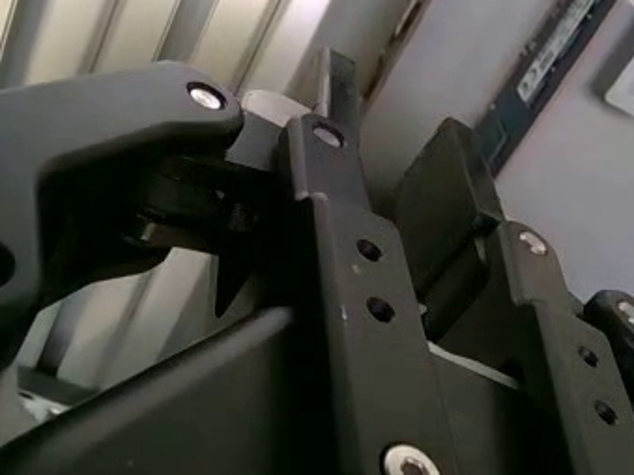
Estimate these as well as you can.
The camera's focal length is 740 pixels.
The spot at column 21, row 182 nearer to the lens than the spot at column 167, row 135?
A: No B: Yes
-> B
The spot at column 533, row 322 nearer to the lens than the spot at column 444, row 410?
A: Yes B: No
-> B
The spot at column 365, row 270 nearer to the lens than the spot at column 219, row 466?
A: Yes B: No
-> B
